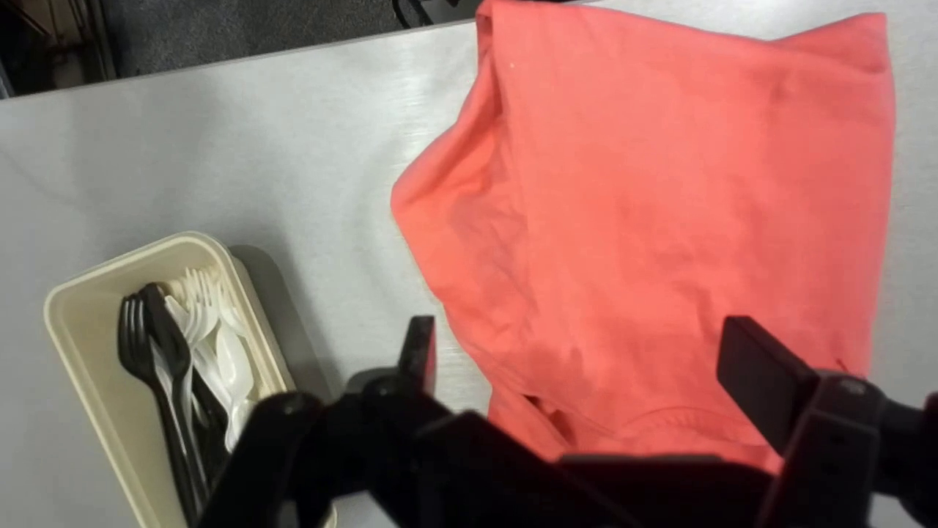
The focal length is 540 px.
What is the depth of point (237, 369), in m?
0.379
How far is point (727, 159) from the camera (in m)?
0.261
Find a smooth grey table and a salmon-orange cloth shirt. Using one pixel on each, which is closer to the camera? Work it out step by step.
Smooth grey table: pixel (330, 147), depth ≈ 34.3 cm
Salmon-orange cloth shirt: pixel (681, 227), depth ≈ 27.1 cm
Depths: 27.1 < 34.3
Answer: salmon-orange cloth shirt
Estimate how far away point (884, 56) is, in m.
0.250
